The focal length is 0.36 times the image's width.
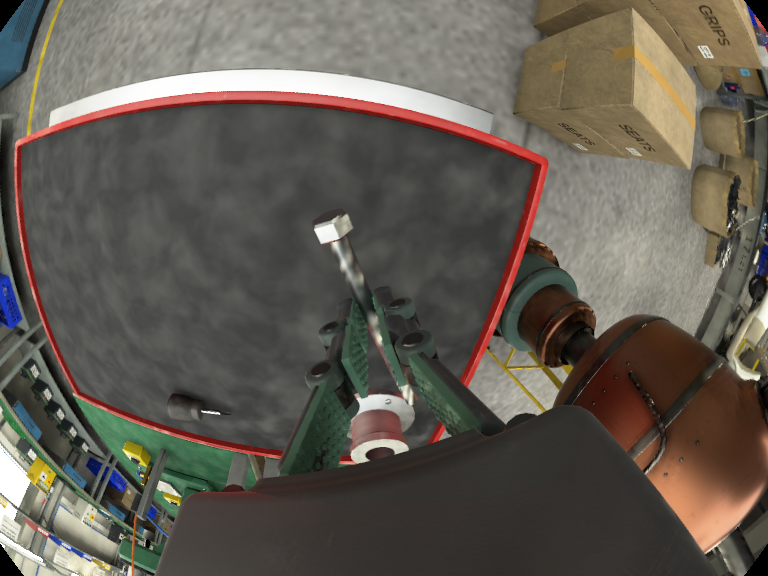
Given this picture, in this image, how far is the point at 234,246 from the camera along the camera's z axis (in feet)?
0.73

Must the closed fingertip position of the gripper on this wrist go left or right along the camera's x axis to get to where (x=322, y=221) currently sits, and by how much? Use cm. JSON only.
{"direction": "left", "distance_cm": 2.4}

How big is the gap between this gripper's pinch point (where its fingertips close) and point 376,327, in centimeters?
2.0

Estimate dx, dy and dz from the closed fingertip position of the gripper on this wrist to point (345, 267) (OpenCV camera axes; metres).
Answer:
(-0.014, -0.032, -0.011)

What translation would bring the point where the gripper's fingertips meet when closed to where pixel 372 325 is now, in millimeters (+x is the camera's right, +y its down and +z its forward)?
(0, 5, 18)

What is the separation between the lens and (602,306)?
162.8cm

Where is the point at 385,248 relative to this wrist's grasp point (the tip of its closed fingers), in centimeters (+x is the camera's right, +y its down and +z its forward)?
(1.0, -5.5, 7.2)

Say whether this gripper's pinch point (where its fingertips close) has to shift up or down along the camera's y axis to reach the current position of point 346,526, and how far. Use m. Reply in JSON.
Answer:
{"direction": "down", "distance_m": 0.016}

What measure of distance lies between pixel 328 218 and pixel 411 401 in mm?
192

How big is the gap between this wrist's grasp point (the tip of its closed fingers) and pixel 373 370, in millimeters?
150

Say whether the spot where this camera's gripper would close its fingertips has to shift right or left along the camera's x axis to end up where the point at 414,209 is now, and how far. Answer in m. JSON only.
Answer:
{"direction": "right", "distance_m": 0.034}

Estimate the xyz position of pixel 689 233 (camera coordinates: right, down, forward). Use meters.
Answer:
(3.009, -0.537, 1.493)

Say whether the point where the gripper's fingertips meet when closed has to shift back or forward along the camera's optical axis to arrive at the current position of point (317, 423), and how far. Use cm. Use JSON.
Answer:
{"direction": "back", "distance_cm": 8.2}

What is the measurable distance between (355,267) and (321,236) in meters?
0.03

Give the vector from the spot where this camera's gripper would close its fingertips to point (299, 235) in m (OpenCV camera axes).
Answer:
(-0.064, -0.065, 0.057)

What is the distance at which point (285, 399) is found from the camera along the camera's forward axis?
307 mm

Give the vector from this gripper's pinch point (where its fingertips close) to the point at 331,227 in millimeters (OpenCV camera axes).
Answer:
(-18, -52, -31)

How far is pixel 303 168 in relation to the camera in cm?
20.2

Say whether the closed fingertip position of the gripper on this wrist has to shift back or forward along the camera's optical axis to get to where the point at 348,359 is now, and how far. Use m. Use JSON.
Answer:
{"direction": "back", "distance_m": 0.054}
